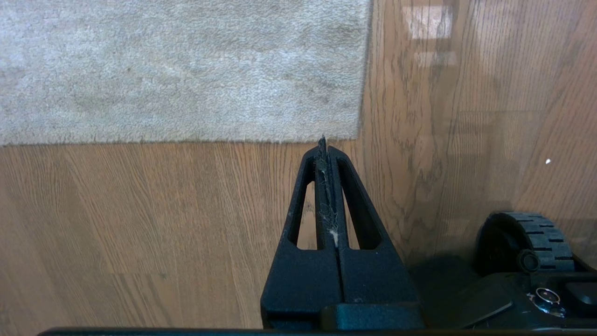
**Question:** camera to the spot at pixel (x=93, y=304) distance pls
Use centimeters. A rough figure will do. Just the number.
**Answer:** 66

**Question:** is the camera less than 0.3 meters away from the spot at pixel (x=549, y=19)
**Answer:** nope

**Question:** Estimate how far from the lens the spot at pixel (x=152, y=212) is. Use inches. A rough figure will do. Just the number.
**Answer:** 22

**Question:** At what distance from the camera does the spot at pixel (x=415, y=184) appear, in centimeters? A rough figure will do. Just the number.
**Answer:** 51

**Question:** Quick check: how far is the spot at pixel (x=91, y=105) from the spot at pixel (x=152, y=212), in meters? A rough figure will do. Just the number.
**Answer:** 0.21

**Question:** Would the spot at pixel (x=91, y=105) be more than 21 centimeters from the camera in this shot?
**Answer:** yep

